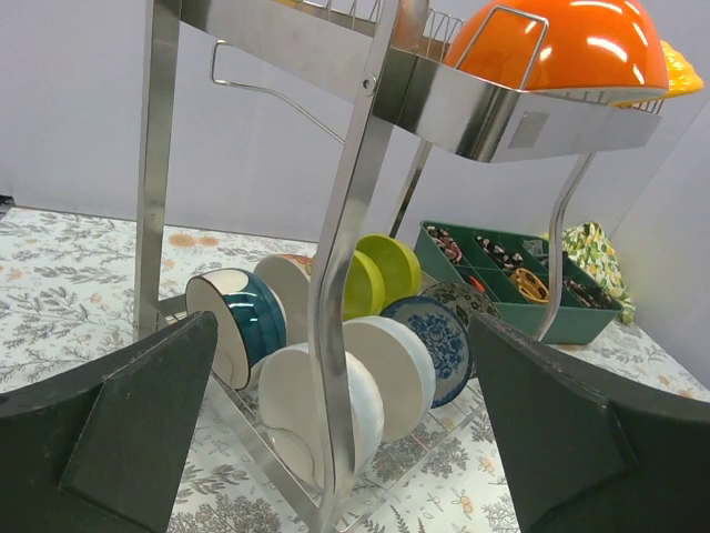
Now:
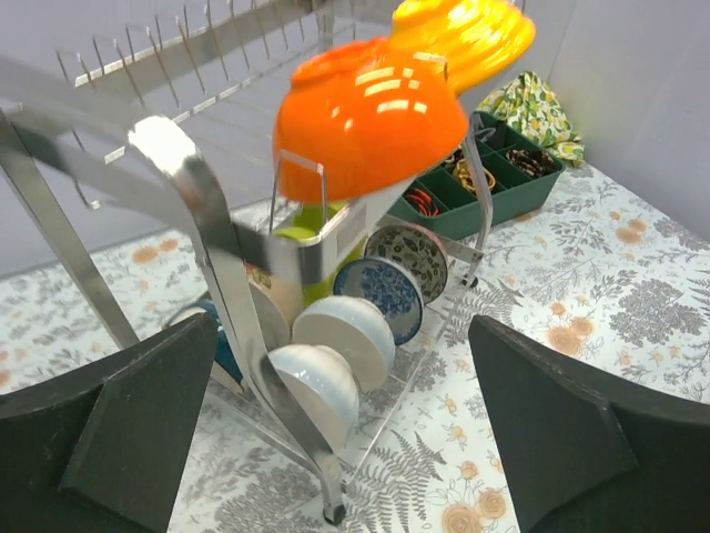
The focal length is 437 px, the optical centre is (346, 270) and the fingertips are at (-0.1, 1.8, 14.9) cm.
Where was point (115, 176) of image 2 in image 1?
[280, 22]
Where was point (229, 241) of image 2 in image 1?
[399, 83]
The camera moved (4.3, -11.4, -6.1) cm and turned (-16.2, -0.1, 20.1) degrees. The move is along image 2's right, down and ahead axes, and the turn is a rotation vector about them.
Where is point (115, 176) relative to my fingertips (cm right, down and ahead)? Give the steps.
In image 1: (280, 22)
Lens distortion: small
Corrected for the turn = (280, 22) rotated by (16.2, 0.1, -20.1) degrees = (141, -124)
Shift in y = -124 - 176 = -300 px
Pixels from centre = -124 - 270 = -394 px
Depth = (focal length * move down - pixels from centre * move ahead) / shift = (437 * (-11.4) - (-394) * (-6.1)) / (-300) = (-4981.8 - 2403.4) / (-300) = -7385.2 / (-300) = 24.6 cm
Right of the camera = (x - centre x) * depth / focal length = (115 - 346) * 24.6 / 437 = -13.0 cm
Down from the camera = (y - centre y) * depth / focal length = (176 - 270) * 24.6 / 437 = -5.3 cm
From the fingertips = (right, down, depth) - fingertips = (-13.0, -5.3, 24.6) - (-0.1, 1.8, 14.9) = (-12.9, -7.1, 9.7) cm
Is that point where the fingertips would close? no
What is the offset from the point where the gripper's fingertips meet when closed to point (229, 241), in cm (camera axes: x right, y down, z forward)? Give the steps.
In image 1: (399, 83)
Lens distortion: small
Corrected for the turn = (399, 83) rotated by (16.2, 0.1, -20.1) degrees = (305, -95)
Shift in y = -95 - 241 = -336 px
Pixels from centre = -95 - 270 = -365 px
Depth = (focal length * move down - pixels from centre * move ahead) / shift = (437 * (-11.4) - (-365) * (-6.1)) / (-336) = (-4981.8 - 2226.5) / (-336) = -7208.3 / (-336) = 21.5 cm
Right of the camera = (x - centre x) * depth / focal length = (229 - 346) * 21.5 / 437 = -5.8 cm
Down from the camera = (y - centre y) * depth / focal length = (241 - 270) * 21.5 / 437 = -1.4 cm
From the fingertips = (right, down, depth) - fingertips = (-5.8, -1.4, 21.5) - (-0.1, 1.8, 14.9) = (-5.7, -3.2, 6.6) cm
Is that point where the fingertips would close? no
